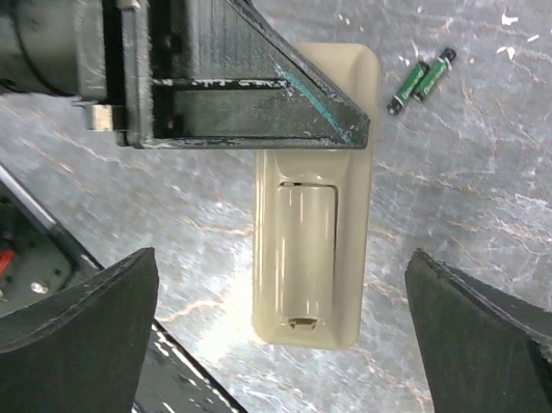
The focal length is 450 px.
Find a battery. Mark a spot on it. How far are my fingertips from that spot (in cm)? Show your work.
Where the fingertips would meet: at (281, 256), depth ≈ 15.0 cm
Battery: at (406, 89), depth ≈ 33.1 cm
Forward = object depth - fingertip depth = 33.1 - 15.0 = 18.1 cm
Right of the fingertips ≈ 9.0 cm
Down from the fingertips ≈ -10.2 cm
Straight-line distance = √(forward² + right² + down²) = √(18.1² + 9.0² + (-10.2)²) = 22.6 cm
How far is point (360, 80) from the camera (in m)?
0.172
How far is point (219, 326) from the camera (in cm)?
35.7
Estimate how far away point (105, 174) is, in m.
0.408
